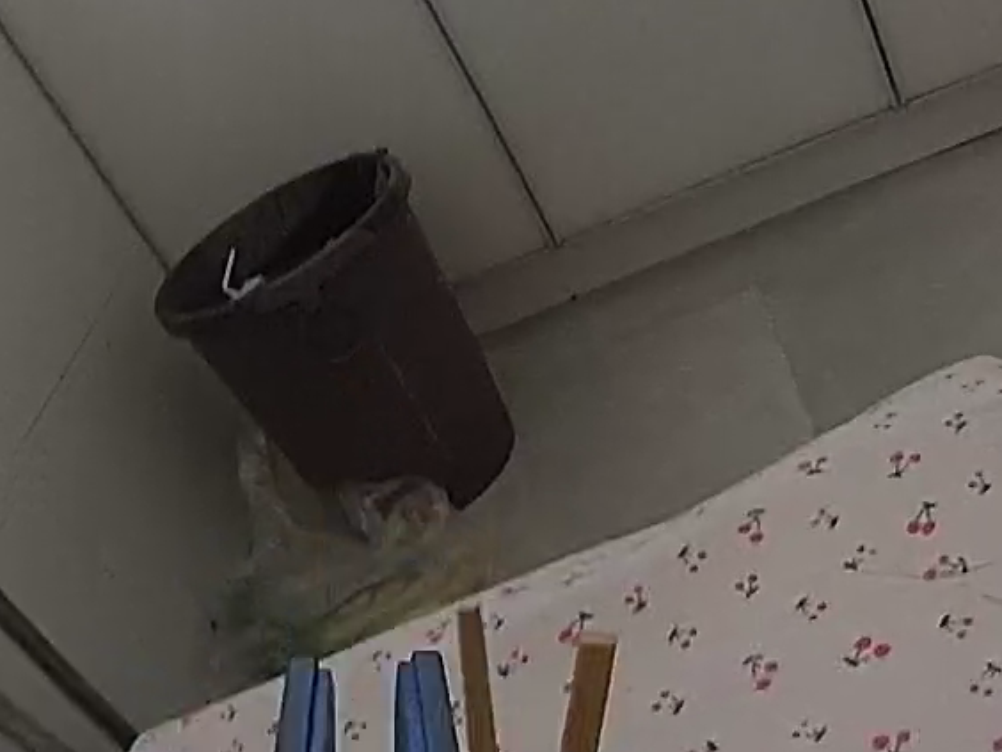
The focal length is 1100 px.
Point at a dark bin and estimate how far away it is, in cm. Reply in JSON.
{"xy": [326, 313], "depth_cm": 90.4}
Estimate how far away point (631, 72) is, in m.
1.034
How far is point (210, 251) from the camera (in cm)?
106.8
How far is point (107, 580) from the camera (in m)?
0.934
